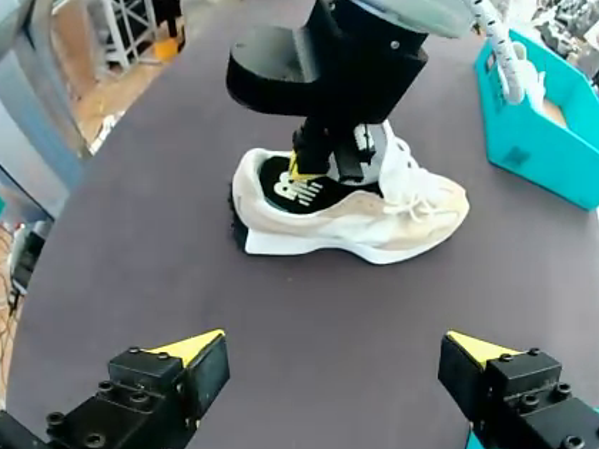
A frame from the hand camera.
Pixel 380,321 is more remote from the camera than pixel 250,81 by 17 cm.
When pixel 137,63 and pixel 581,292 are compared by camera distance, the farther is pixel 137,63.
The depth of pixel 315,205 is 30 cm.
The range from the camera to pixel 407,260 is 36 cm.
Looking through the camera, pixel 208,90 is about 48 cm away.
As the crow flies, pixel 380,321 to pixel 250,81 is 28 cm.
